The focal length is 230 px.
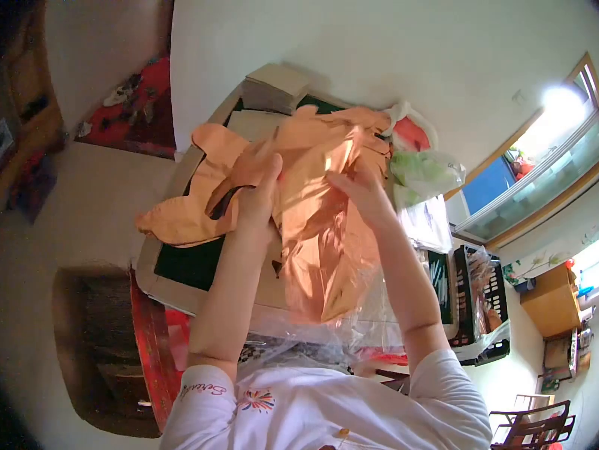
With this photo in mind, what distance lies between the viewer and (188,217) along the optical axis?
19.00 inches

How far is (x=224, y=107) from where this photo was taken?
0.684 meters

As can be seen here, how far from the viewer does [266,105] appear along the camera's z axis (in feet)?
2.351

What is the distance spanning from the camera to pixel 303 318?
0.383 metres

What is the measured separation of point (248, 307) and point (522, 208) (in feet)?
7.568

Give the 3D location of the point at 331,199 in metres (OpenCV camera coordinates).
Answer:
(0.048, -0.039, 0.347)

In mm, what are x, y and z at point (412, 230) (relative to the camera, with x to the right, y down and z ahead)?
(351, 17, 658)

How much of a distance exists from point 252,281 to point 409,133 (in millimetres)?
931

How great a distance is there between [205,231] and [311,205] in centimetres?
27.9

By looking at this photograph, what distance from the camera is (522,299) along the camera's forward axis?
1.970 metres

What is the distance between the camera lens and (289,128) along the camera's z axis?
0.338 meters

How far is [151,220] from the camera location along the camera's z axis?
0.446 m

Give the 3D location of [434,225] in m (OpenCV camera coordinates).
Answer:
(0.466, 0.003, 0.703)

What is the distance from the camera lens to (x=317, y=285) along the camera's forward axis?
14.67 inches

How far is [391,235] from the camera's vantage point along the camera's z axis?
1.058 feet
